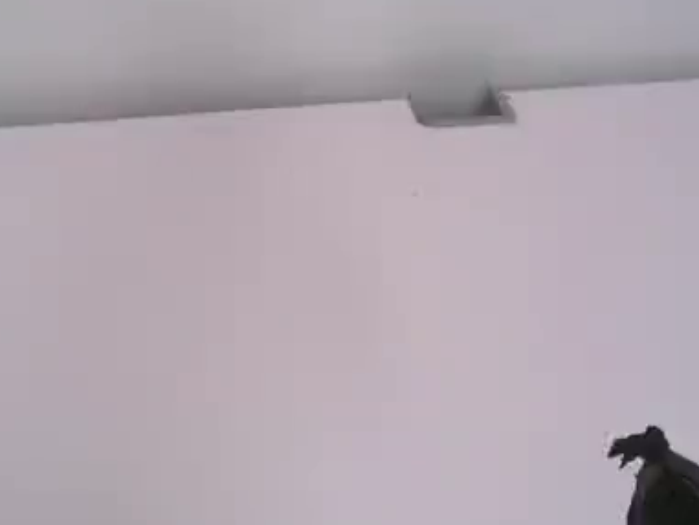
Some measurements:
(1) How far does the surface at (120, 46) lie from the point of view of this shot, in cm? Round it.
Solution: 42 centimetres
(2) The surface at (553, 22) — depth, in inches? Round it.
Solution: 19 inches
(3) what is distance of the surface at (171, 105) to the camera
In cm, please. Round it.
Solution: 46 centimetres
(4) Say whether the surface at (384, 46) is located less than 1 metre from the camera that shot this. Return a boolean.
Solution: true
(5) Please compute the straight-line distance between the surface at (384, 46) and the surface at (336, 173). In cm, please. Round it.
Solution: 11 centimetres
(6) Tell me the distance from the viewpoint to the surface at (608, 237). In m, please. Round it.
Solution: 0.41 metres
